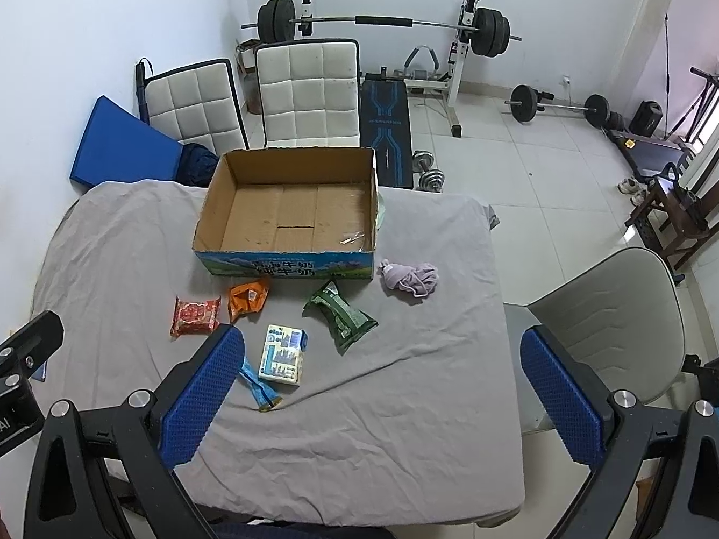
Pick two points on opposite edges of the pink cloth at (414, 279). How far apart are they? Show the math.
True size: about 10.8 cm
Endpoints: (383, 277), (437, 281)
Size in the image = sqrt((437 - 383)^2 + (281 - 277)^2) = 54 px
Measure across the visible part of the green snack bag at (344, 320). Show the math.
True size: about 11.9 cm
Endpoints: (318, 289), (359, 338)
Size in the image = sqrt((359 - 318)^2 + (338 - 289)^2) = 64 px
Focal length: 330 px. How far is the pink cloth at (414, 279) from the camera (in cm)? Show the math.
Distance from the camera = focal length * true size / size in the image = 330 * 10.8 / 54 = 66.0 cm
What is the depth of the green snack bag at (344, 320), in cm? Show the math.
Distance from the camera = focal length * true size / size in the image = 330 * 11.9 / 64 = 61.4 cm
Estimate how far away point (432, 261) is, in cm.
68.4
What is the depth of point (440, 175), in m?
1.77
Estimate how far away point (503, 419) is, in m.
0.50
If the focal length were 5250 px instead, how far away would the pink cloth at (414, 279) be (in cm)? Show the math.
Distance from the camera = focal length * true size / size in the image = 5250 * 10.8 / 54 = 1050.0 cm
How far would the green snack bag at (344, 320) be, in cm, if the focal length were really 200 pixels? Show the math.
Distance from the camera = focal length * true size / size in the image = 200 * 11.9 / 64 = 37.2 cm
